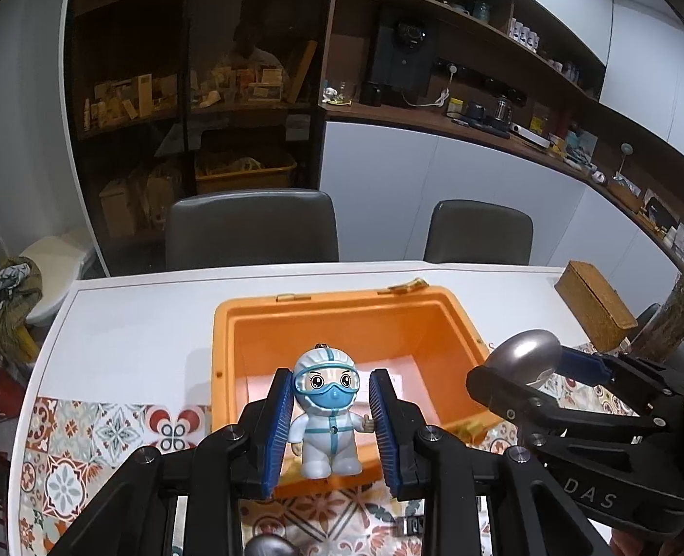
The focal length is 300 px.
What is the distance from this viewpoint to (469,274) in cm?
68.0

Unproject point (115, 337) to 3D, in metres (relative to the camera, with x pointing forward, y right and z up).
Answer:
(0.402, -0.391, -0.095)

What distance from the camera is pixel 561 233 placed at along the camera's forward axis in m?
1.46

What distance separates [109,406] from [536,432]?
19.33 inches

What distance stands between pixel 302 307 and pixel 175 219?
0.40 m

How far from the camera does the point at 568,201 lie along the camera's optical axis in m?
1.30

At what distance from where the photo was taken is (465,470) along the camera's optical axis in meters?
0.06

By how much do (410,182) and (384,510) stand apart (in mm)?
964

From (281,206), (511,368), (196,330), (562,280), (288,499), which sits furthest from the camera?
(562,280)

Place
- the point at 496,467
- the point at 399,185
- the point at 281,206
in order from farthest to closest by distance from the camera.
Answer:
1. the point at 399,185
2. the point at 281,206
3. the point at 496,467

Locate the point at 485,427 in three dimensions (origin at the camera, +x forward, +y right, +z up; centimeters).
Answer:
(23.7, 13.9, -14.0)

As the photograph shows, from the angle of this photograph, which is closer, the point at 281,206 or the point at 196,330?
the point at 196,330

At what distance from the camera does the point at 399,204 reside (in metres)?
1.05

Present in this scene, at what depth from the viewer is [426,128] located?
0.88 m

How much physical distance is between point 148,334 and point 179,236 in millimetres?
228

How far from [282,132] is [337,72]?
0.36m

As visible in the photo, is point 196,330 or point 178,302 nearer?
point 196,330

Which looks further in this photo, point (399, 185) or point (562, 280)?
point (399, 185)

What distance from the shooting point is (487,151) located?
98.2 cm

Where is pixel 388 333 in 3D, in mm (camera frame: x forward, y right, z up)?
(396, 64, -75)

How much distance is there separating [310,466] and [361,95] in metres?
1.18

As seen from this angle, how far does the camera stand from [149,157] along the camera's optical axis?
3.408 feet

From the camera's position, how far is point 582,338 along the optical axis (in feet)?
1.87
